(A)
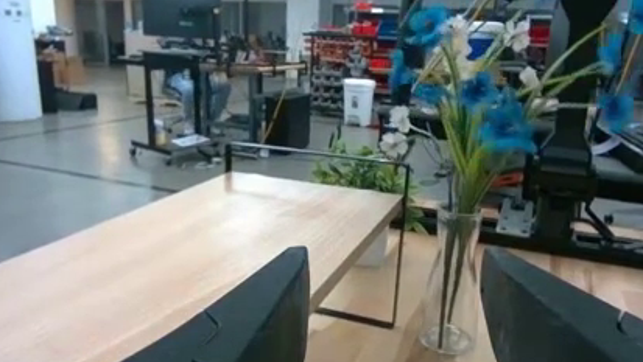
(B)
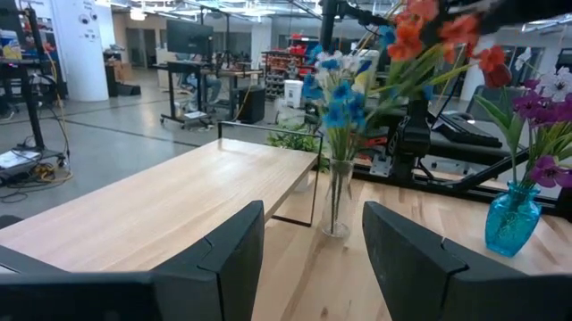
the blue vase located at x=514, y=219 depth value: 19.4 inches
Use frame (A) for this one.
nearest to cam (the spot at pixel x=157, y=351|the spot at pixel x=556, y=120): The spot at pixel x=157, y=351
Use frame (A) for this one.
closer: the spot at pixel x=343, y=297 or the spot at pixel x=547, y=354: The spot at pixel x=547, y=354
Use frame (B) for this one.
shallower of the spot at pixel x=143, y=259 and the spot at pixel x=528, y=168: The spot at pixel x=143, y=259
